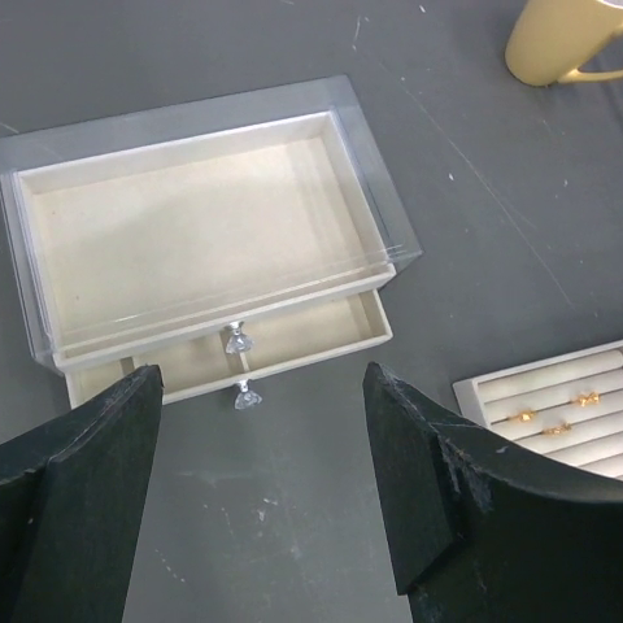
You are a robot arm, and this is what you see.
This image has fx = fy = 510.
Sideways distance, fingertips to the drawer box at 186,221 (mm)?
53 mm left
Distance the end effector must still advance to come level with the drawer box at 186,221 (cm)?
Roughly 20 cm
